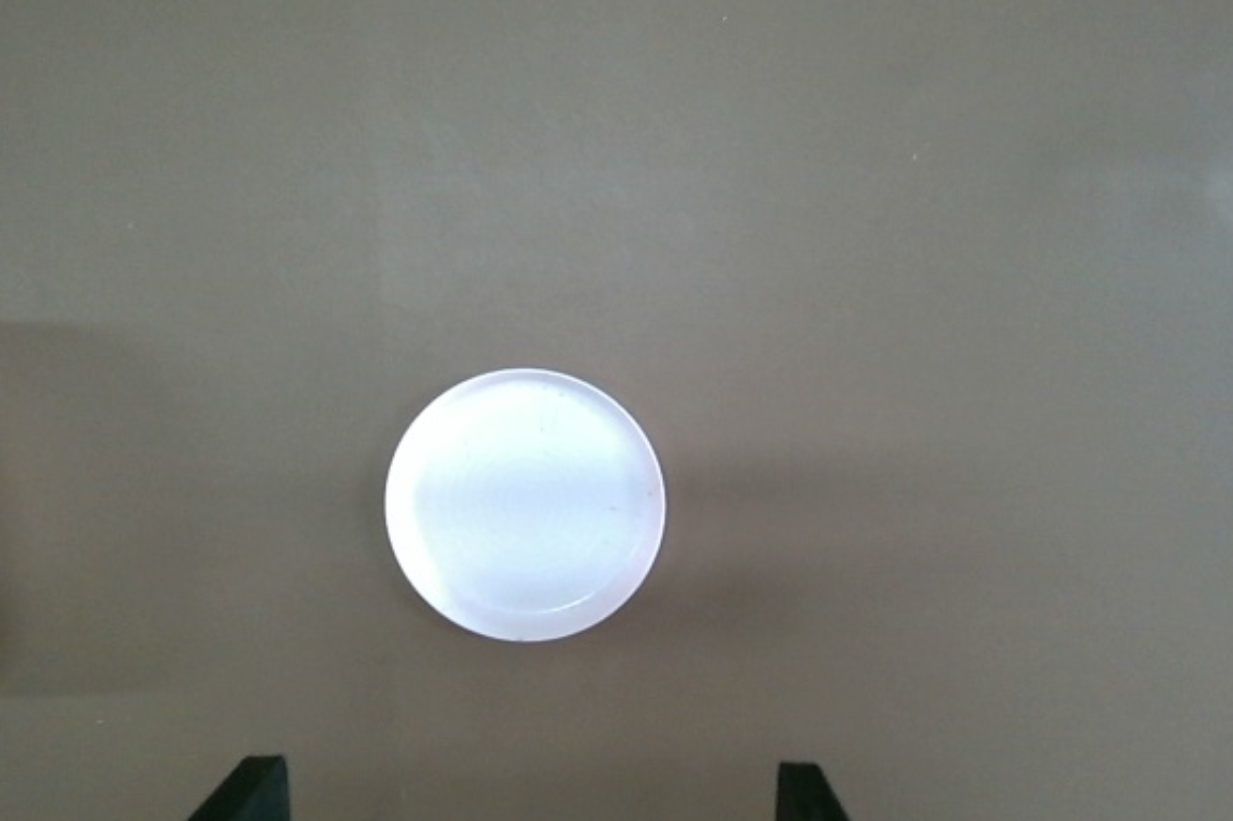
The true width of the plate at (528,506) is 186 mm.
